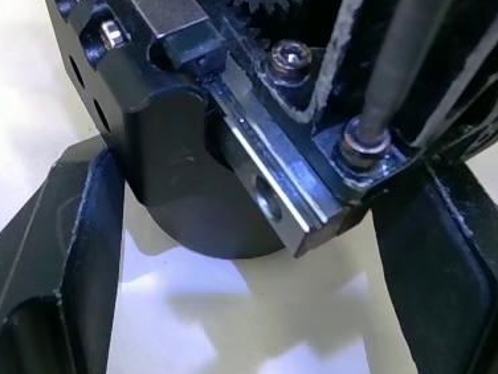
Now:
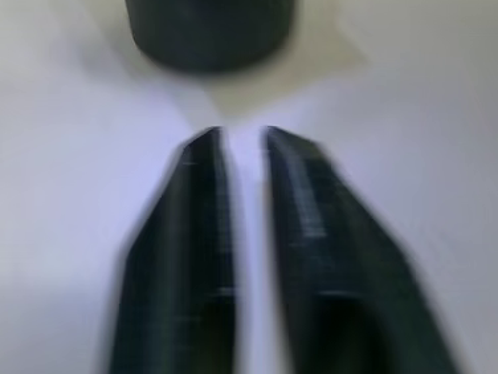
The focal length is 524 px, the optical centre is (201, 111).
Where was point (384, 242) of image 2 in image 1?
on the gripper
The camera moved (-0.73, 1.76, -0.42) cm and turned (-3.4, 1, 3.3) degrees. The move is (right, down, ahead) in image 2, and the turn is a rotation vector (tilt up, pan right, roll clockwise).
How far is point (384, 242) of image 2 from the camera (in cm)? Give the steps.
Match in image 1: it moves with the camera, so can't triangulate
Depth ≈ 7.2 cm
